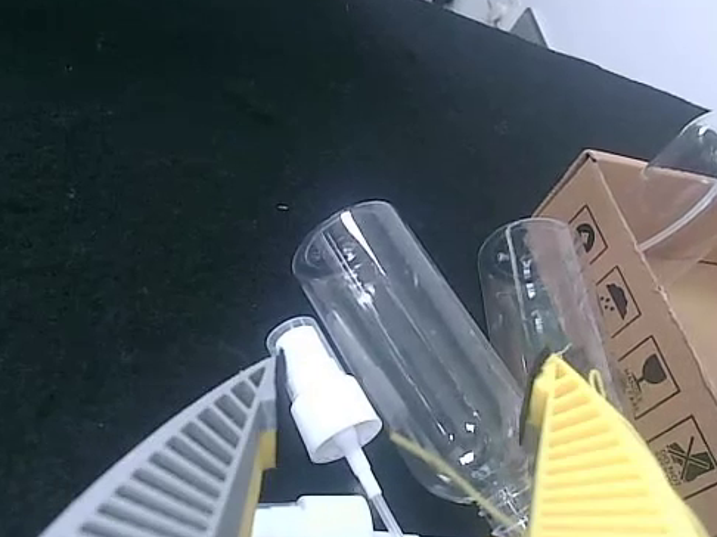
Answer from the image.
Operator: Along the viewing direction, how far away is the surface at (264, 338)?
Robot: 21.7 centimeters
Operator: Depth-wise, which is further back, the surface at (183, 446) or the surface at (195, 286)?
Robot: the surface at (195, 286)
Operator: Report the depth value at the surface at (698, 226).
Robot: 27.0 centimeters
